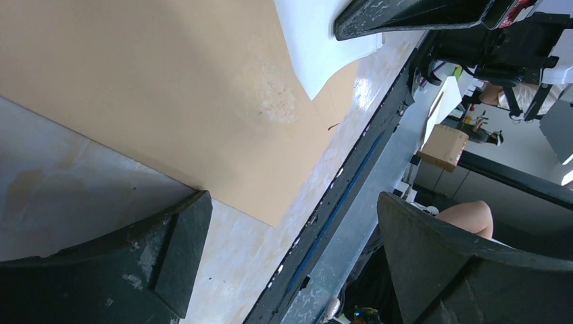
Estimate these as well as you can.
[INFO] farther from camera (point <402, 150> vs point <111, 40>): point <402, 150>
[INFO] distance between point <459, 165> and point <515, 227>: 121.8 centimeters
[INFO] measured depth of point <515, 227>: 429.7 centimeters
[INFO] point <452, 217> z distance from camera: 87.0 centimeters
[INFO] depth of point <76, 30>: 7.7 centimeters
